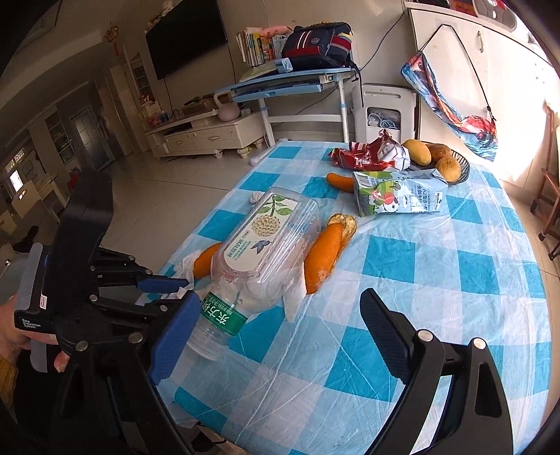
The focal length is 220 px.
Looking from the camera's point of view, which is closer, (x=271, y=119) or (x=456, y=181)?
(x=456, y=181)

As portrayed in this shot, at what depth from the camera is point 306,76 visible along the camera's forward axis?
0.797m

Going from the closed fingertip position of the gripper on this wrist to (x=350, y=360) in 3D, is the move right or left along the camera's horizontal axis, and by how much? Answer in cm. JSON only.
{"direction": "right", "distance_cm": 5.4}

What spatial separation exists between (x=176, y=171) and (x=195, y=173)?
33.9 cm

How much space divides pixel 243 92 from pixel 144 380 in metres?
1.404

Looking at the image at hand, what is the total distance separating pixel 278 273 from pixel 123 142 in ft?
15.952

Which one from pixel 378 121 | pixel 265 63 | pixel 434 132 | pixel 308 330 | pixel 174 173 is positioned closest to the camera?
pixel 308 330

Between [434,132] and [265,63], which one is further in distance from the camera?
[265,63]

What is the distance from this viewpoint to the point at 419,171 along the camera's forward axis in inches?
9.27

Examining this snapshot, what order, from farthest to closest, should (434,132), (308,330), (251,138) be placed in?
(251,138)
(434,132)
(308,330)

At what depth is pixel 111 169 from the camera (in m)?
3.114

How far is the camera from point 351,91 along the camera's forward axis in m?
1.021

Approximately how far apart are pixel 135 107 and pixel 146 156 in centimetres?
117.0

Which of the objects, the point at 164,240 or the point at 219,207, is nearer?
the point at 219,207

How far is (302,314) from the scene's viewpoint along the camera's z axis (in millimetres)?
180

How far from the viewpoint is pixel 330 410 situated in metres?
0.114

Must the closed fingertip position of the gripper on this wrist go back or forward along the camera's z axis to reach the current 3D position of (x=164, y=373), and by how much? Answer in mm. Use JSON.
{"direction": "back", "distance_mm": 68}

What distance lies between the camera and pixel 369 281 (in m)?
0.190

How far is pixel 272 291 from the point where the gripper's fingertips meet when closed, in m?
0.038

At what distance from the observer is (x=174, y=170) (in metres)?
1.808

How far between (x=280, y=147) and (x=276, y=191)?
29.8 cm

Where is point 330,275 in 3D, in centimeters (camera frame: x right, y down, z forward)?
(4.9, 3.9, 20.4)

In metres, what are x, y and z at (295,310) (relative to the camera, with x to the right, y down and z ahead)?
(0.014, 0.067, 0.184)

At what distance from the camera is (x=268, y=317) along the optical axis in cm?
18.5

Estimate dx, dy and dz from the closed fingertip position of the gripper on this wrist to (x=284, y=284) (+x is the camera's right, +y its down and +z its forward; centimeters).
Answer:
(0.3, 0.6, 5.2)

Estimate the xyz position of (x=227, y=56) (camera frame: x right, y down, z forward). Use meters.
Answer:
(-0.442, -1.494, 1.302)

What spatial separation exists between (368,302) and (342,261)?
0.384ft
